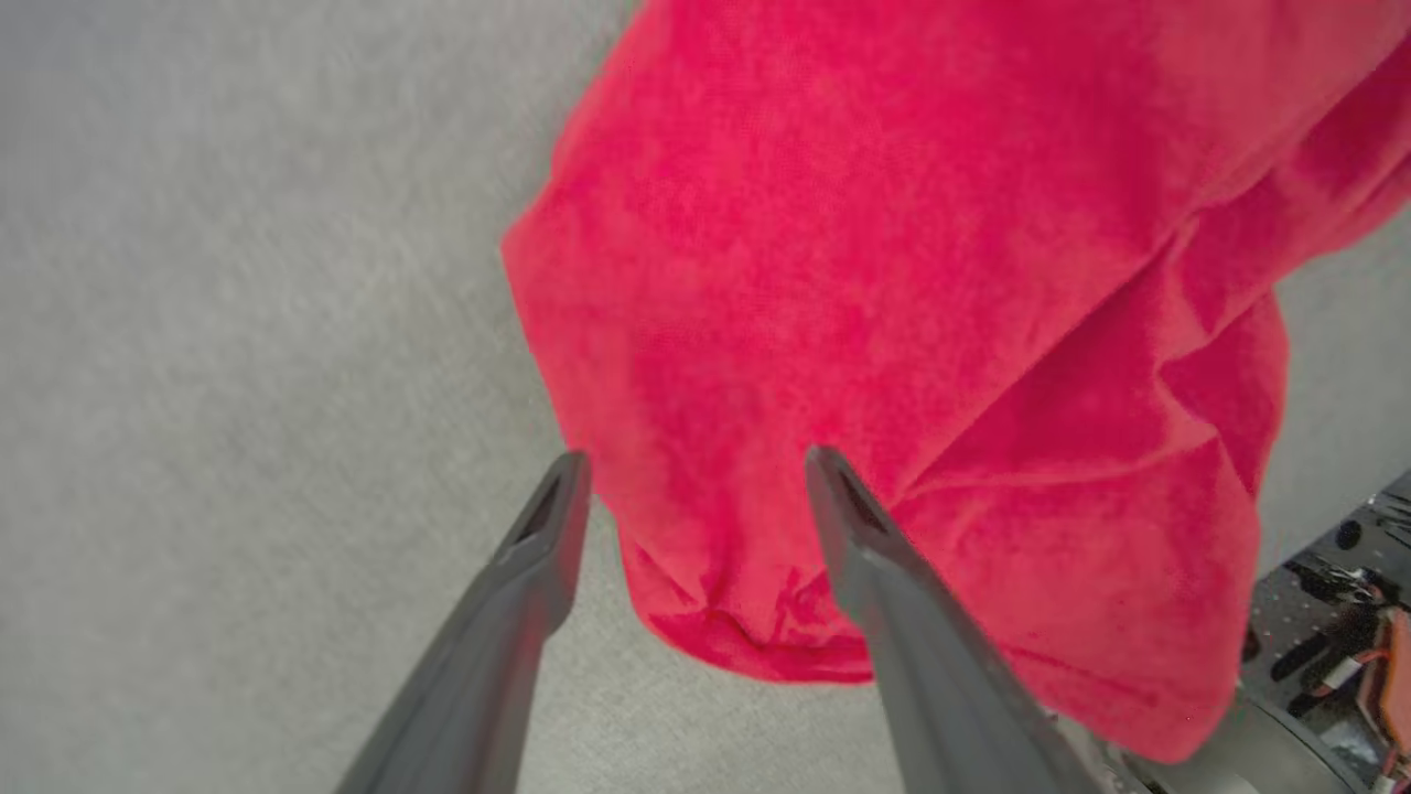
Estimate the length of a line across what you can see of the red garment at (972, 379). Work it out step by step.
True size ≈ 22.3 cm
Endpoints: (545, 379), (1283, 379)
Size in the image = 1283 - 545 = 738 px
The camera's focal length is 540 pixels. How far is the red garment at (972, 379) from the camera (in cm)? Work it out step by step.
Depth = focal length × true size / size in the image = 540 × 22.3 / 738 = 16.3 cm
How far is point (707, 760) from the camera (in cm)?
19.9
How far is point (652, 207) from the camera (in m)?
0.15
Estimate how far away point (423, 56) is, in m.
0.16
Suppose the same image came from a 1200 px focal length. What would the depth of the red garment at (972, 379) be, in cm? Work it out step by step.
Depth = focal length × true size / size in the image = 1200 × 22.3 / 738 = 36.3 cm
